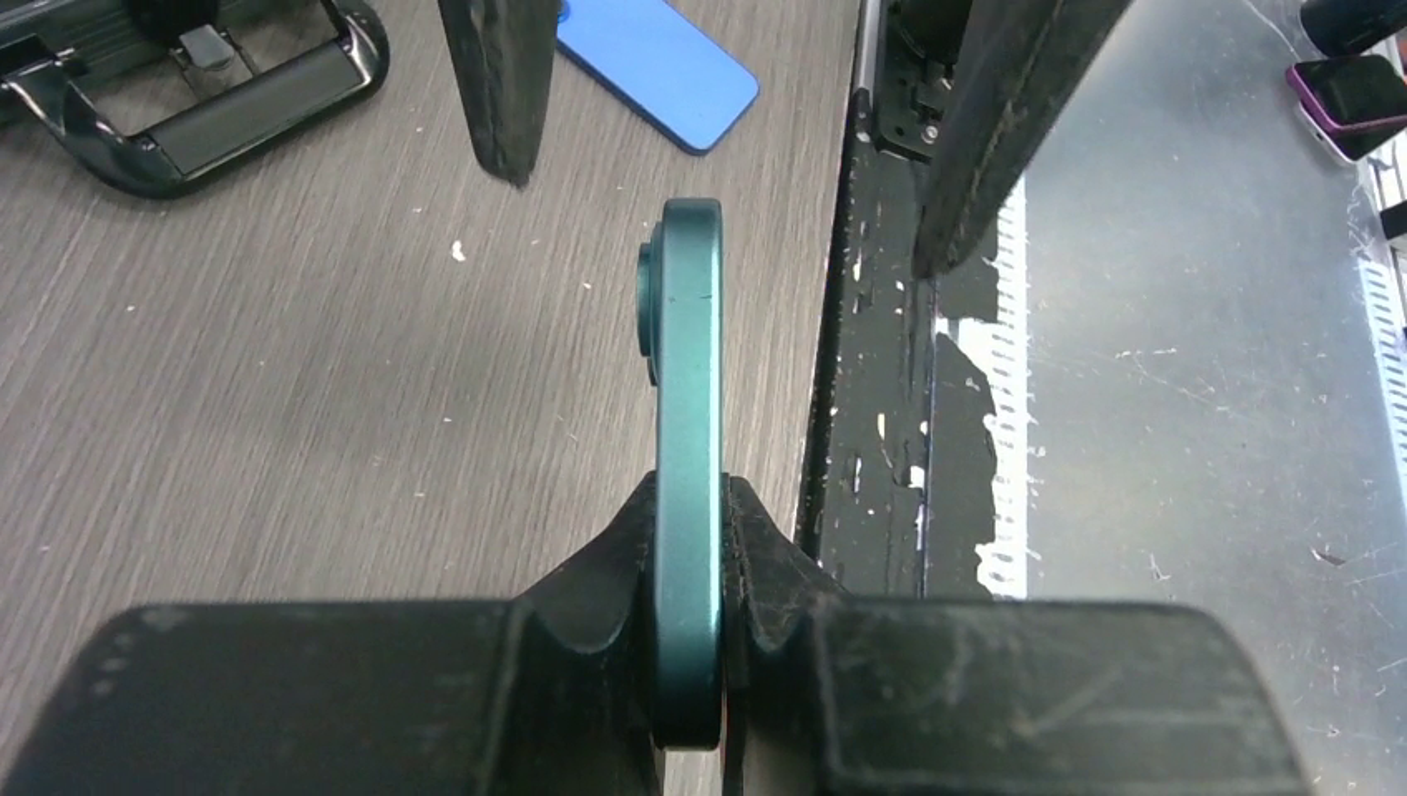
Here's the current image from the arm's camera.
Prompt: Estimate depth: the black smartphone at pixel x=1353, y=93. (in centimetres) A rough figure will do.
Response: The black smartphone at pixel x=1353, y=93 lies at roughly 63 cm from the camera.

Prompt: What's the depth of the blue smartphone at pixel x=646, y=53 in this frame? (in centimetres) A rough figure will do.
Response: The blue smartphone at pixel x=646, y=53 lies at roughly 40 cm from the camera.

